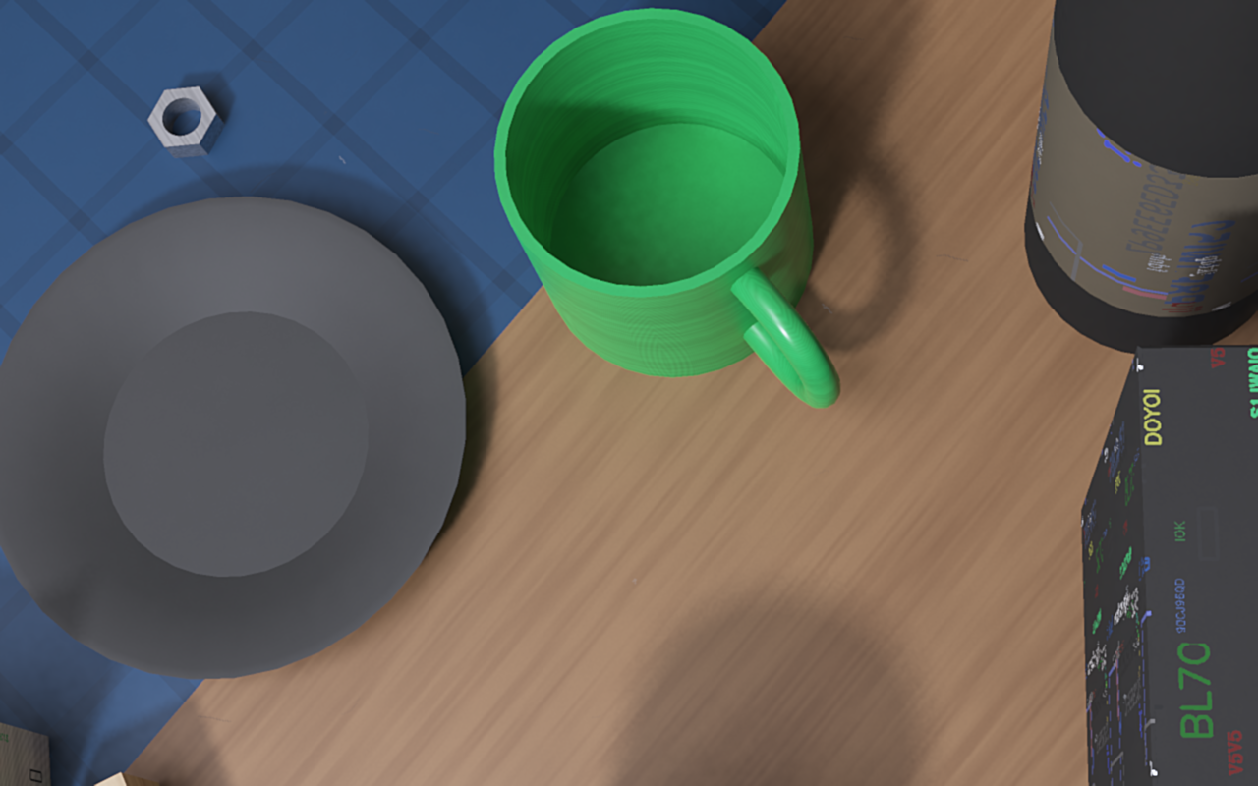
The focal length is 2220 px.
Q: i need the depth for the plate near [226, 437]
Report lengths in centimeters. Roughly is fine.
A: 68 centimetres
Q: What's the camera's distance to the nut near [178, 106]? Report lengths in centimeters. Roughly is fine.
A: 71 centimetres
Q: How far is the mug near [665, 198] from me, looking through this camera? Report lengths in centimeters. Roughly is fine.
A: 68 centimetres
Q: Based on this photo, what's the distance between the nut near [178, 106] and the plate near [226, 437]? Report lengths in centimeters. Roughly is fine.
A: 11 centimetres
Q: between point [758, 243] and point [680, 172] which is further from camera
A: point [680, 172]
Q: Tell me the distance from the camera to point [280, 631]. Report lengths in centimeters. Roughly is fine.
A: 65 centimetres
